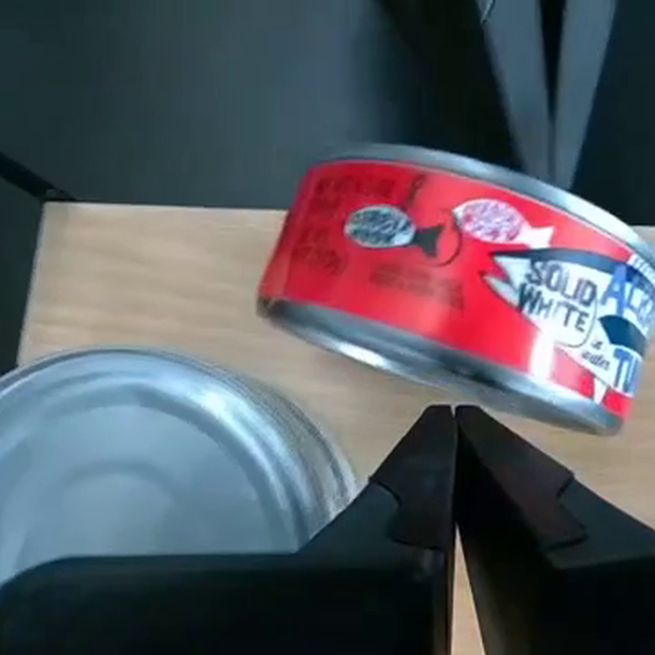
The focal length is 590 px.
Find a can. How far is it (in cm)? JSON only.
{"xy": [455, 273], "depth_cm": 8.8}
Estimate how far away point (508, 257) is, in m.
0.089
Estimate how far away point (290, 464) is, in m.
0.106
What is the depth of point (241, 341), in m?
0.174
